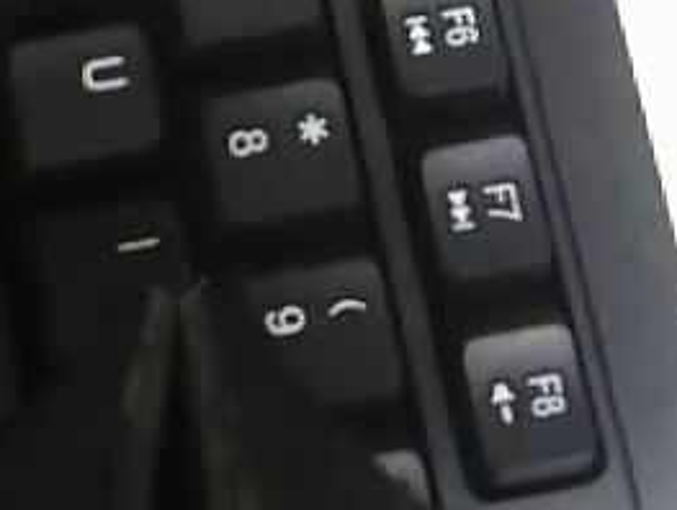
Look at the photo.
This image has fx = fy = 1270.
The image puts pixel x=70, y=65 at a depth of 12.7 cm.
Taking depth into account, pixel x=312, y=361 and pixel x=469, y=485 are 2.0 cm apart.
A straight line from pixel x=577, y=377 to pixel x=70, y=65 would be 6.0 cm long.
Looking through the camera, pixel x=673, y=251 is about 13.8 cm away.
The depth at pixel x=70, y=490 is 7.9 cm.
